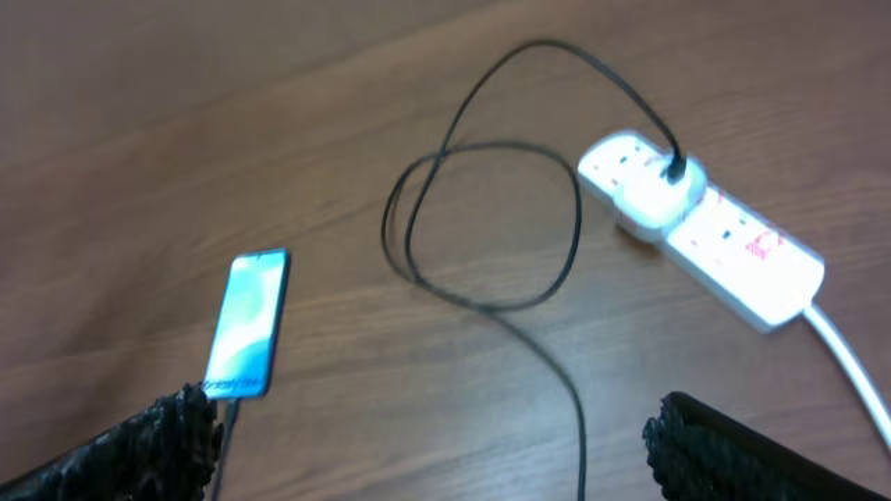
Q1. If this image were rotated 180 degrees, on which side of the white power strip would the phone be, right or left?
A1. right

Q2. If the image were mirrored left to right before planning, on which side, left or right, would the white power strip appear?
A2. left

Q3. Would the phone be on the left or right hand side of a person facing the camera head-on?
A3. right

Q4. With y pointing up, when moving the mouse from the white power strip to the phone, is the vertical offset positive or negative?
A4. negative

